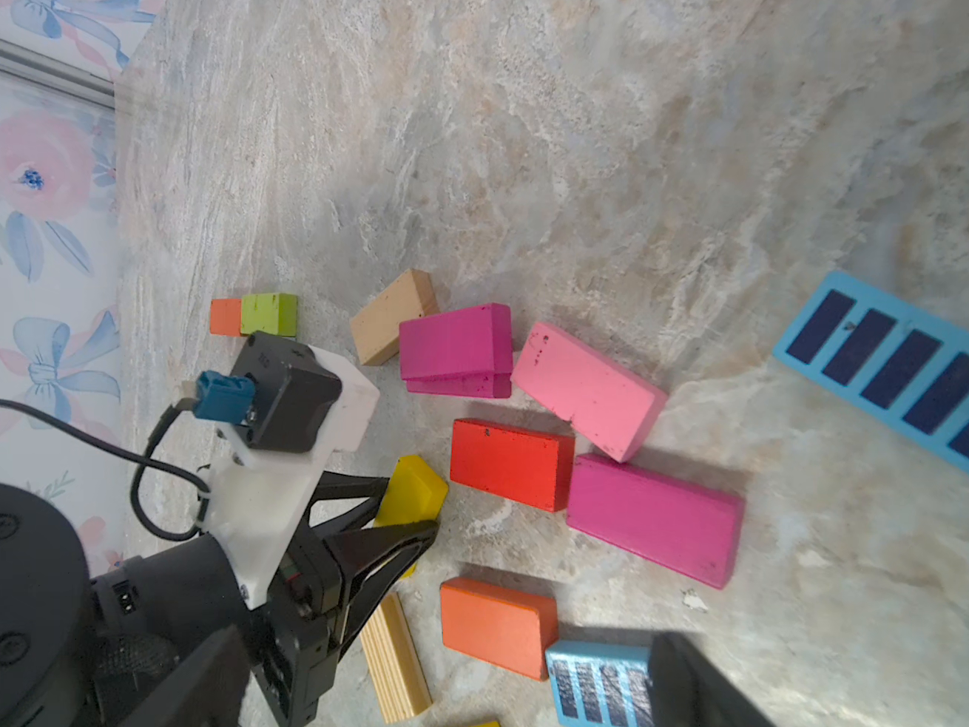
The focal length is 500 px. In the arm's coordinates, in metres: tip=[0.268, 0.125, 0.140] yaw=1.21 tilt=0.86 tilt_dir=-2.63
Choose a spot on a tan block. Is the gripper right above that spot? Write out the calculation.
Tan block: at (409, 301)
Going straight down, the gripper lands at: (671, 540)
Gap right in the picture ≈ -0.138 m
Gap up in the picture ≈ 0.100 m
Picture right, in the arm's axes = (cos(yaw), sin(yaw)) = (cos(1.21), sin(1.21)) = (0.353, 0.936)
Picture up, in the arm's axes = (-sin(yaw), cos(yaw)) = (-0.936, 0.353)
Move = gap right × picture right + gap up × picture up = -0.138 × (0.353, 0.936) + 0.100 × (-0.936, 0.353) = (-0.142, -0.094) m
New position = tip + move = (0.268, 0.125) + (-0.142, -0.094) = (0.126, 0.031) m
Distance to move = √((-0.142)² + (-0.094)²) = 0.170 m
Lined up (within 0.02 m)? 0.170 ≥ 0.02, so no
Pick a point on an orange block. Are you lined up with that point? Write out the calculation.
Orange block: at (498, 625)
Going straight down, the gripper lands at: (671, 540)
Gap right in the picture ≈ -0.080 m
Gap up in the picture ≈ -0.051 m
Picture right, in the arm's axes = (cos(yaw), sin(yaw)) = (cos(1.21), sin(1.21)) = (0.353, 0.936)
Picture up, in the arm's axes = (-sin(yaw), cos(yaw)) = (-0.936, 0.353)
Move = gap right × picture right + gap up × picture up = -0.080 × (0.353, 0.936) + (-0.051) × (-0.936, 0.353) = (0.019, -0.093) m
New position = tip + move = (0.268, 0.125) + (0.019, -0.093) = (0.287, 0.032) m
Distance to move = √(0.019² + (-0.093)²) = 0.095 m
Lined up (within 0.02 m)? 0.095 ≥ 0.02, so no
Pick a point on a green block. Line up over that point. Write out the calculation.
Green block: at (271, 310)
Going straight down, the gripper lands at: (671, 540)
Gap right in the picture ≈ -0.287 m
Gap up in the picture ≈ 0.111 m
Picture right, in the arm's axes = (cos(yaw), sin(yaw)) = (cos(1.21), sin(1.21)) = (0.353, 0.936)
Picture up, in the arm's axes = (-sin(yaw), cos(yaw)) = (-0.936, 0.353)
Move = gap right × picture right + gap up × picture up = -0.287 × (0.353, 0.936) + 0.111 × (-0.936, 0.353) = (-0.205, -0.229) m
New position = tip + move = (0.268, 0.125) + (-0.205, -0.229) = (0.063, -0.104) m
Distance to move = √((-0.205)² + (-0.229)²) = 0.307 m
Lined up before the move (within 0.02 m)? 0.307 ≥ 0.02, so no
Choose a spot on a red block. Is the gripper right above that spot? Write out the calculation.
Red block: at (512, 461)
Going straight down, the gripper lands at: (671, 540)
Gap right in the picture ≈ -0.070 m
Gap up in the picture ≈ 0.022 m
Picture right, in the arm's axes = (cos(yaw), sin(yaw)) = (cos(1.21), sin(1.21)) = (0.353, 0.936)
Picture up, in the arm's axes = (-sin(yaw), cos(yaw)) = (-0.936, 0.353)
Move = gap right × picture right + gap up × picture up = -0.070 × (0.353, 0.936) + 0.022 × (-0.936, 0.353) = (-0.045, -0.058) m
New position = tip + move = (0.268, 0.125) + (-0.045, -0.058) = (0.223, 0.067) m
Distance to move = √((-0.045)² + (-0.058)²) = 0.073 m
Lined up (within 0.02 m)? 0.073 ≥ 0.02, so no
